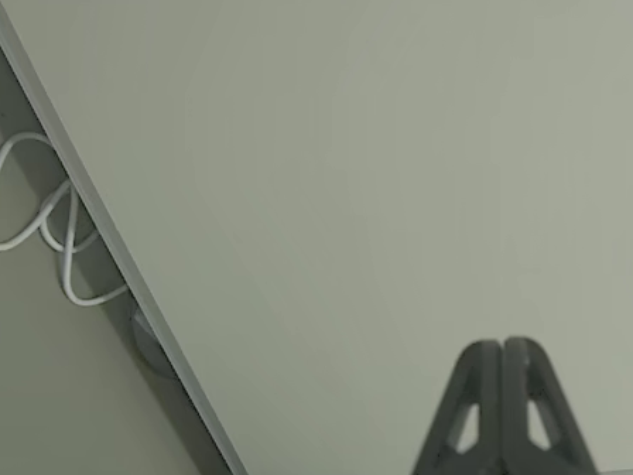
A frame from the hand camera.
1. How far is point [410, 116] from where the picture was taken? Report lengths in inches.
26.5
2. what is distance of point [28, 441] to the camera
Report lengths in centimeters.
77.4
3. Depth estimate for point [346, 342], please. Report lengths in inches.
32.5
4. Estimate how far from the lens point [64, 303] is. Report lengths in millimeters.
857
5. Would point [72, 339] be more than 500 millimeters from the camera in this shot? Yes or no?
yes
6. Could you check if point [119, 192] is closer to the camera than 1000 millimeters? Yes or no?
yes
